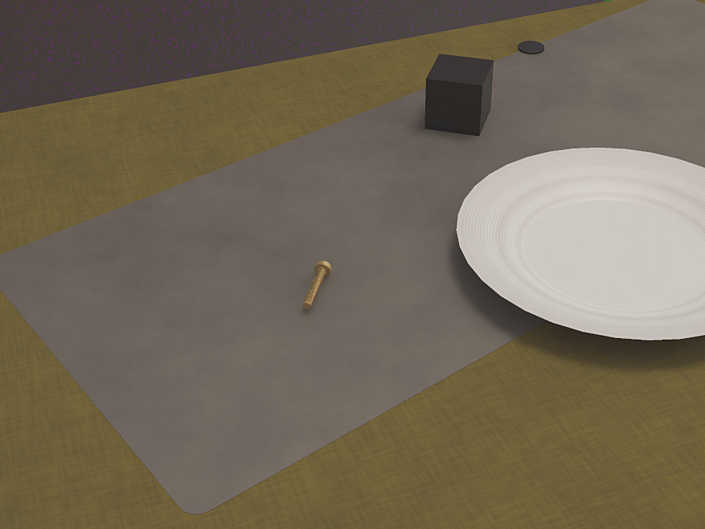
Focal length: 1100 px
Give me the range from the camera to the bolt located at (x=321, y=273). Round it. Reply in plain English.
=> Estimated at 62 centimeters.
For the cube located at (x=458, y=94) and point (x=488, y=231), whose distance to the camera is larger? Reply in plain English.
=> the cube located at (x=458, y=94)
Distance of the coin located at (x=531, y=47) from the lens? Round it. Reply in plain English.
=> 86 centimeters or so.
Tell me the distance from the viewpoint to point (x=423, y=72). Round it. Reply in plain English.
=> Somewhere near 83 centimeters.
I want to know how far the cube located at (x=458, y=94) is from the bolt located at (x=321, y=273). Round it. Reply in plain English.
=> Roughly 19 centimeters in a straight line.
Which is closer to where the photo was taken from, the plate located at (x=594, y=240) or point (x=640, y=333)? Reply in plain English.
=> That's point (x=640, y=333).
